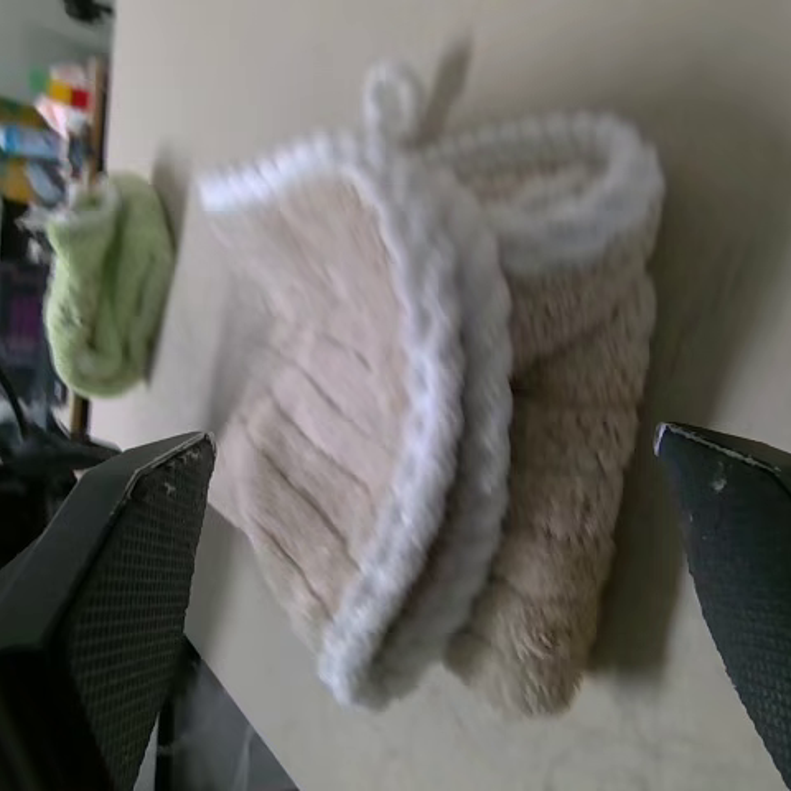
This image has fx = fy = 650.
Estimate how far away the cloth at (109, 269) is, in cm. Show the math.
True size ≈ 14.8 cm
Endpoints: (107, 396), (111, 175)
Size in pixels = √((111 − 107)² + (396 − 175)²) = 221 px
Distance from the camera = focal length × true size ÷ size in pixels = 650 × 14.8 ÷ 221 = 43.5 cm
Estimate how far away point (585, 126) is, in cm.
11.8
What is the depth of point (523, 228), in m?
0.10
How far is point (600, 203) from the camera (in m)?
0.11
